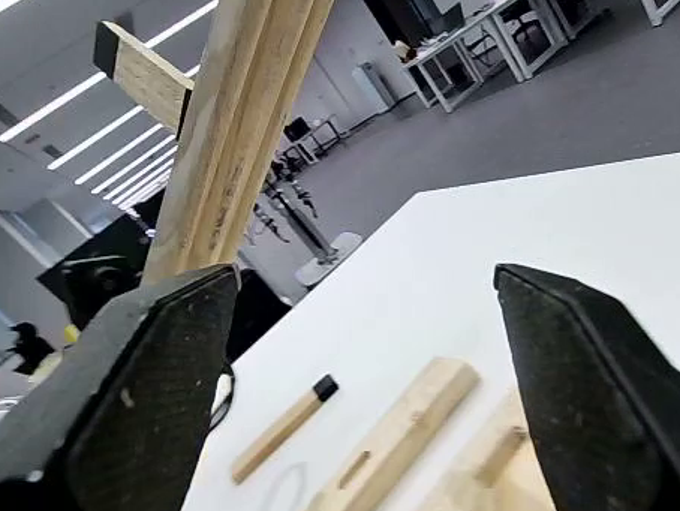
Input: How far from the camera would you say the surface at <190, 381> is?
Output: 7.8 cm
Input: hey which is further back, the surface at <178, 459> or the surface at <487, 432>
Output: the surface at <487, 432>
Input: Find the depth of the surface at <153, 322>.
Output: 6.9 cm
